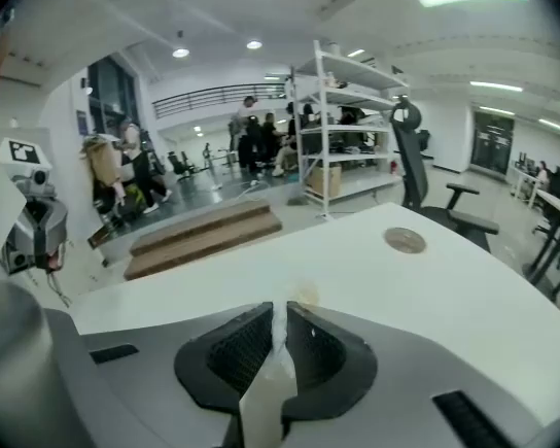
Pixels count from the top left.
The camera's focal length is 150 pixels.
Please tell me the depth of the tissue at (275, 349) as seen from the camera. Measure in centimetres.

9.7 cm

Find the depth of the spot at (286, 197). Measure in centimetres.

238.1 cm

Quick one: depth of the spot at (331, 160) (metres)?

1.713 m

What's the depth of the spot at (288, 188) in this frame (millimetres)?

2366 mm

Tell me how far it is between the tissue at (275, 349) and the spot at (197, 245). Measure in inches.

65.4 in

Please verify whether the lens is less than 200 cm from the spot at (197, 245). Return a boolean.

True

